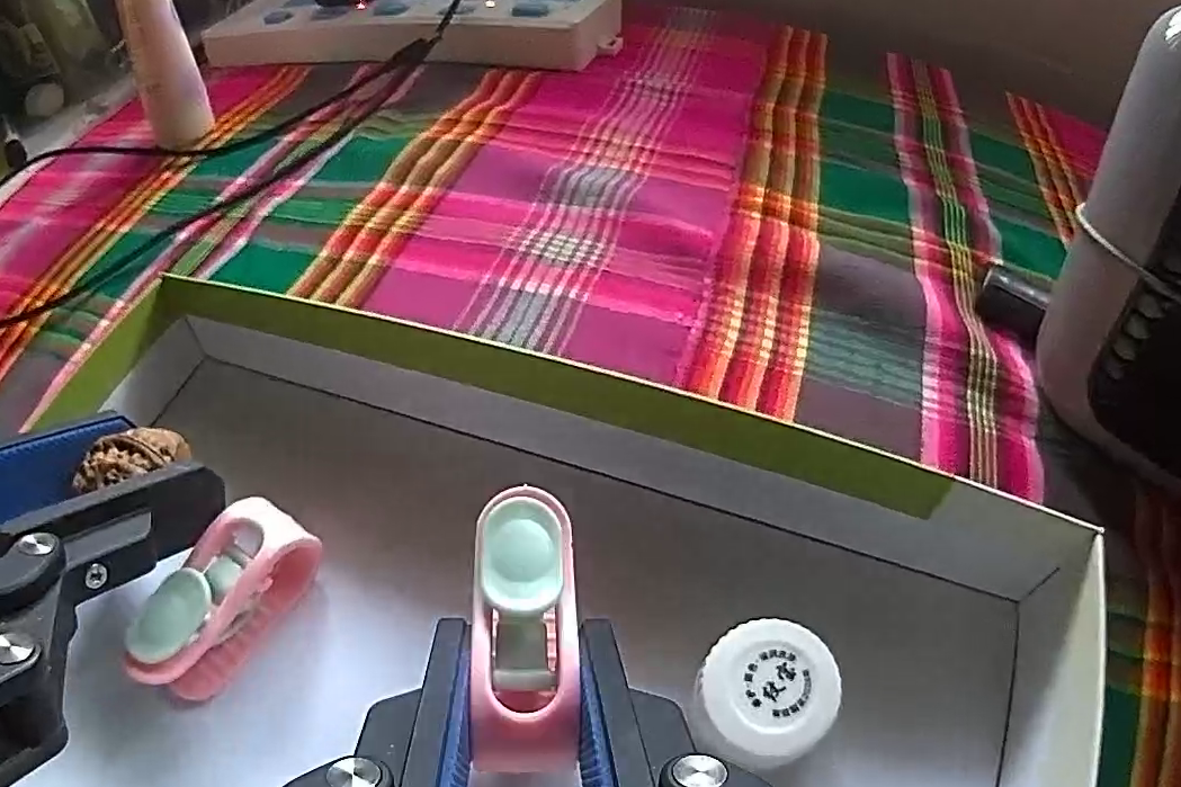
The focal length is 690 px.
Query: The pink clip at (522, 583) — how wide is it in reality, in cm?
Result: ~1.7 centimetres
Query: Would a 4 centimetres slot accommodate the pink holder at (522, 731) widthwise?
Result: Yes
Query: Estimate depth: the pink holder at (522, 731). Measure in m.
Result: ~0.103 metres
